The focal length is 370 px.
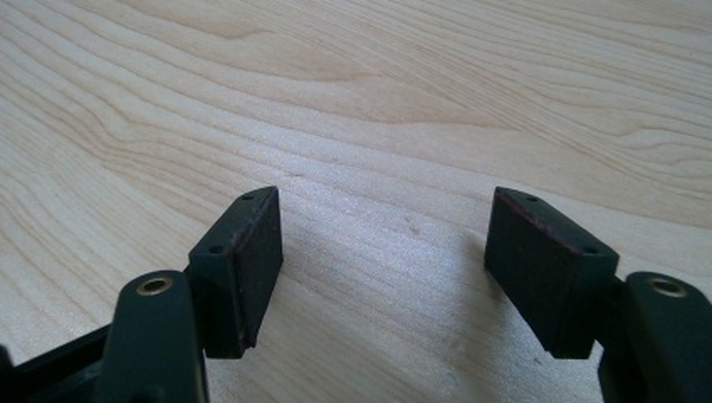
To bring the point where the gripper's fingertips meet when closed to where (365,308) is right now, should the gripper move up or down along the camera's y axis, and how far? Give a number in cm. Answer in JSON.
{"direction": "down", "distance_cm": 2.4}

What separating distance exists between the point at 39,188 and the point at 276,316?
0.094 meters

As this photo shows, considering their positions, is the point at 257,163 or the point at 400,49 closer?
the point at 257,163

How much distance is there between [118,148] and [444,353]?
128mm

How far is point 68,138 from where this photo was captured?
132 millimetres

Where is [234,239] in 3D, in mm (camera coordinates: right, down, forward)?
(-23, 7, 69)

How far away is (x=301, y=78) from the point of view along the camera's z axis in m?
0.146

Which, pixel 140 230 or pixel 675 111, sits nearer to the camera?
pixel 140 230

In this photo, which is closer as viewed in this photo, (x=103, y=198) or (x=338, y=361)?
(x=338, y=361)

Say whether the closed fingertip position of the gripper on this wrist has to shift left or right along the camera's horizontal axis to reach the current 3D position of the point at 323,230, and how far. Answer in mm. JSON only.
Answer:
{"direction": "left", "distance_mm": 19}

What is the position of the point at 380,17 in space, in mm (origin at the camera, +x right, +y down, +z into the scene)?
(11, -82, 163)

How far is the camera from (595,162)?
0.128m

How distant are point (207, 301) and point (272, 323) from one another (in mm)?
41

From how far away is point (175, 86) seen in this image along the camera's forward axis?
144 mm

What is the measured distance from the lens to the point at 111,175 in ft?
0.410

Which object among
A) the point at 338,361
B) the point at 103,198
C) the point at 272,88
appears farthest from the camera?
the point at 272,88

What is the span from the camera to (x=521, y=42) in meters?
0.156

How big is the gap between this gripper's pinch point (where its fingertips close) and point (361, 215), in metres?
0.009

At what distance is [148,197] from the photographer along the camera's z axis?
121mm

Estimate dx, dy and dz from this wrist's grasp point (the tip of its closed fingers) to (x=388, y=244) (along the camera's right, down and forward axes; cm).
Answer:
(0.2, 0.7, 0.2)

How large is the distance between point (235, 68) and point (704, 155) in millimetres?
179

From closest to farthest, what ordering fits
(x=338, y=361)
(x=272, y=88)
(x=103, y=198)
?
1. (x=338, y=361)
2. (x=103, y=198)
3. (x=272, y=88)

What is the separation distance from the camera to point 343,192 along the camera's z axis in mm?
122

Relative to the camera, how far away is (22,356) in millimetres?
97

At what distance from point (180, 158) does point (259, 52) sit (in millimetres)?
57

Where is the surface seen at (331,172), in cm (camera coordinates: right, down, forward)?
(-0.8, -1.0, 12.6)
